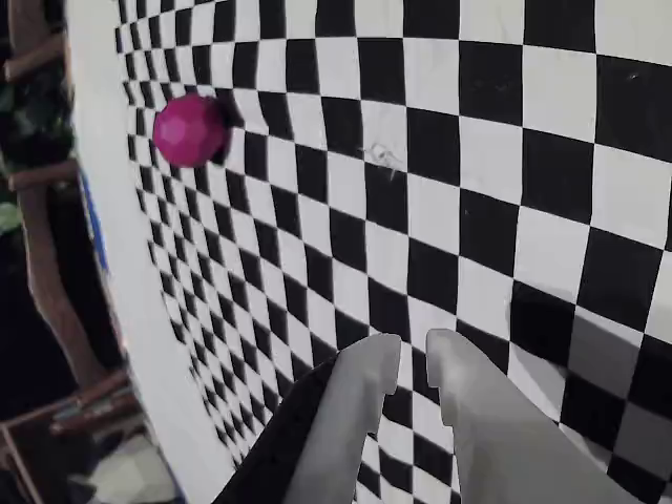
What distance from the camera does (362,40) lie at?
0.164 m

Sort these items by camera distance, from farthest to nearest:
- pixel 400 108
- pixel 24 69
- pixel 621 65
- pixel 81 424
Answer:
pixel 81 424
pixel 24 69
pixel 400 108
pixel 621 65

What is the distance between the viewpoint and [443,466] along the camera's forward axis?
0.203 m

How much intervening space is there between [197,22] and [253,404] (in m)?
0.223

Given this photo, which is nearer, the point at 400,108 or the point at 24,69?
the point at 400,108

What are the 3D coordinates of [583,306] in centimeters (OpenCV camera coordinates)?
(5.0, 1.4, 13.2)

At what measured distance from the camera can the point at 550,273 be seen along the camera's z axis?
13.7 cm

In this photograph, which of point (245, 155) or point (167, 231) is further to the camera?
point (167, 231)

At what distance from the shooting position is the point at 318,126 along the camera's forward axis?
0.639 ft

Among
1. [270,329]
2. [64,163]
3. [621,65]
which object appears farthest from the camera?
[64,163]

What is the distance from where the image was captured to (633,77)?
104mm

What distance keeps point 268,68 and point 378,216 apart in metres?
0.075

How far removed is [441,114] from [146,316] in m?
0.412

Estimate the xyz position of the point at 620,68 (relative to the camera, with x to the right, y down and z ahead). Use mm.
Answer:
(51, -38, 105)

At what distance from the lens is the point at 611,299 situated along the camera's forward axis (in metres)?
0.125

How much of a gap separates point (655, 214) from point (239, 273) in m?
0.221

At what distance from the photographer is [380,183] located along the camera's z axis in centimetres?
17.8

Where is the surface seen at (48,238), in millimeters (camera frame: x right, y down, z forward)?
(-501, -14, 742)

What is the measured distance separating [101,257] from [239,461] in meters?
0.302

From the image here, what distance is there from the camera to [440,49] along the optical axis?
0.467ft

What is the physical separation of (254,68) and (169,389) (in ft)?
1.301

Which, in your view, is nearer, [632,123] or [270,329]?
[632,123]

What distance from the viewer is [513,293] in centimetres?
14.9
